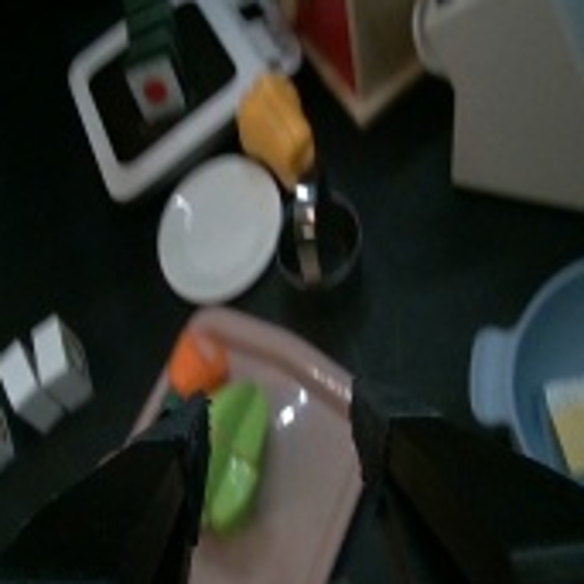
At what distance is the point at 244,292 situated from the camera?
1.359ft

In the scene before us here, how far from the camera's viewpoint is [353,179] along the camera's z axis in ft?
1.419

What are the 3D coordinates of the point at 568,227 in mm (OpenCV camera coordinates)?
(190, -33, 383)

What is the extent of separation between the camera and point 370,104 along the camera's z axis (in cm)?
44.9

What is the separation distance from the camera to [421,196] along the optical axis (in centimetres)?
41.5

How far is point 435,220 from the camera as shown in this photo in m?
0.405

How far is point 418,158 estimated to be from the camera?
0.428 m

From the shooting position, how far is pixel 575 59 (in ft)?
1.076

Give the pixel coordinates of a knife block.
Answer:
[527,56]

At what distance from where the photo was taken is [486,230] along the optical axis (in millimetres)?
394
